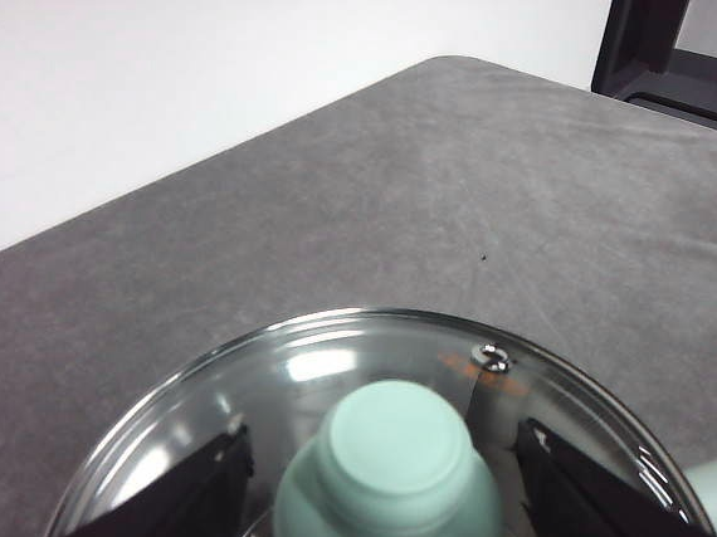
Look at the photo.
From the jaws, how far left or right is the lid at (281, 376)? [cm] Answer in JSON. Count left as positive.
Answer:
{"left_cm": 3.4}
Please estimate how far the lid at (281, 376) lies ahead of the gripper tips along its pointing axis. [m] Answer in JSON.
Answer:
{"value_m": 0.055}
